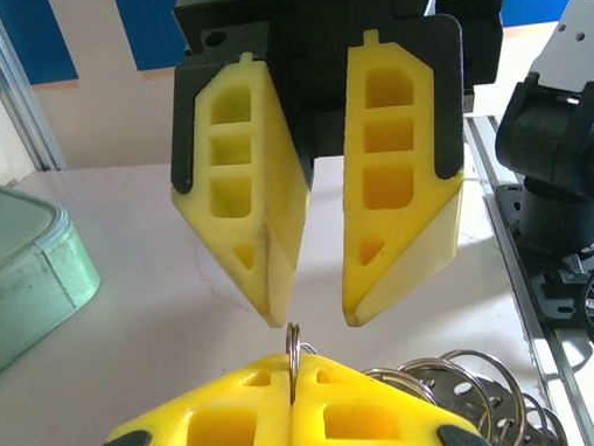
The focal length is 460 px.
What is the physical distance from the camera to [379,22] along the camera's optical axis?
0.352 feet

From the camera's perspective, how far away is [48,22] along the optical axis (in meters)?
0.71

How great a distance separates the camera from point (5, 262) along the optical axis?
15.15 inches

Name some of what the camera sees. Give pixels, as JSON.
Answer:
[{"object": "keyring", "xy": [292, 341]}]

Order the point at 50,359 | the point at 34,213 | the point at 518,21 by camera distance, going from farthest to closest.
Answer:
the point at 518,21, the point at 34,213, the point at 50,359

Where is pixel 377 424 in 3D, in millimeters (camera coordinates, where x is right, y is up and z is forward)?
(13, -32, 74)

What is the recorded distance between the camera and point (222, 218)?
0.11 meters

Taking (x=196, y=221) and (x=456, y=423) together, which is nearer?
(x=456, y=423)

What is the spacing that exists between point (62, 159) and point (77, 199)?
0.792 ft

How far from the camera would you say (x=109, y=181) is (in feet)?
2.26

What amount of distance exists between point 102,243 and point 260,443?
53.5cm

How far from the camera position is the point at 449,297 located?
1.284 feet

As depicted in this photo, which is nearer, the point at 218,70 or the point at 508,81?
the point at 218,70

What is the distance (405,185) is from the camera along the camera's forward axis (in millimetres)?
101

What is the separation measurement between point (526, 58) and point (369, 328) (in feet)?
1.55

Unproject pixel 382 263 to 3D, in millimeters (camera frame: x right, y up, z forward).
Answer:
(18, -8, 97)

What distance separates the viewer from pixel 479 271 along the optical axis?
0.41 meters

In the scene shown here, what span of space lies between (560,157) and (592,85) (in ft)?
0.17
